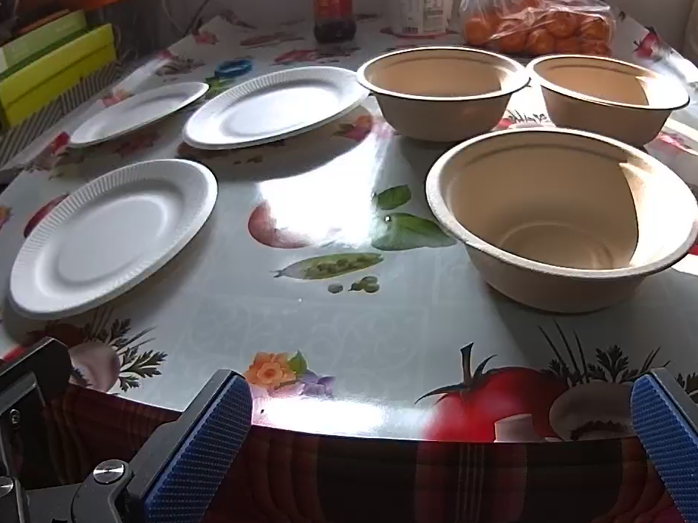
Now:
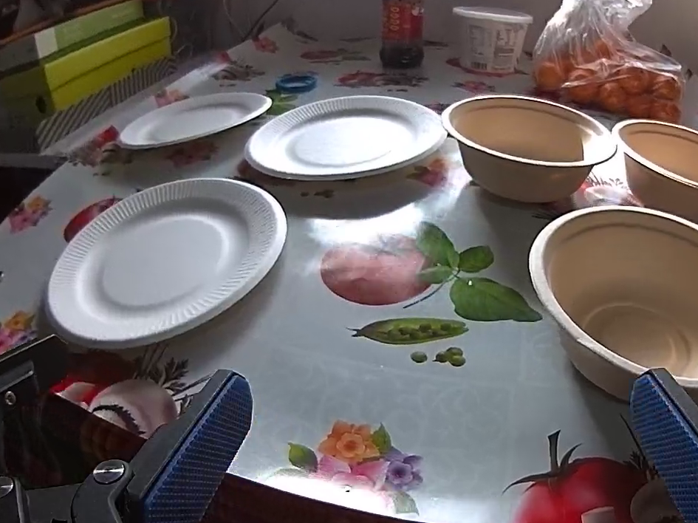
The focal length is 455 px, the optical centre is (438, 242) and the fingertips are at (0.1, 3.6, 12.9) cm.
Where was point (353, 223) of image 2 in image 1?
[280, 181]
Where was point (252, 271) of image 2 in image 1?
[184, 232]
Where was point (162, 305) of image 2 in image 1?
[109, 275]
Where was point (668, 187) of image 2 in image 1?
[584, 110]
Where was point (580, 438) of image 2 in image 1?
[495, 349]
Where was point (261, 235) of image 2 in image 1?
[194, 201]
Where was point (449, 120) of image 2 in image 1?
[364, 75]
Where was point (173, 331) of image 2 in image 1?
[115, 293]
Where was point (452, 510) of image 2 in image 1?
[361, 422]
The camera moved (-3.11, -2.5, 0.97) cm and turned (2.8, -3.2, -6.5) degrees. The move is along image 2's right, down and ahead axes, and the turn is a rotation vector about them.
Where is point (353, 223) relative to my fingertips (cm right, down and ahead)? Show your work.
In image 1: (280, 181)
Lens distortion: too large to triangulate
Estimated depth ~ 28.8 cm
Right of the camera = (x - centre x) * depth / focal length = (353 - 438) * 28.8 / 455 = -5.4 cm
Down from the camera = (y - centre y) * depth / focal length = (223 - 242) * 28.8 / 455 = -1.2 cm
Offset = (right, down, depth) - fingertips = (-5.4, -1.2, 28.8) - (0.1, 3.6, 12.9) = (-5.5, -4.8, 15.9) cm
Between the fingers? no
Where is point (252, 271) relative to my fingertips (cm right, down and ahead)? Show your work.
In image 1: (184, 232)
Lens distortion: too large to triangulate
Estimated depth ~ 23.4 cm
Right of the camera ~ -10.2 cm
Down from the camera ~ 1.6 cm
Offset = (right, down, depth) - fingertips = (-10.2, 1.6, 23.4) - (0.1, 3.6, 12.9) = (-10.3, -2.0, 10.5) cm
Between the fingers? no
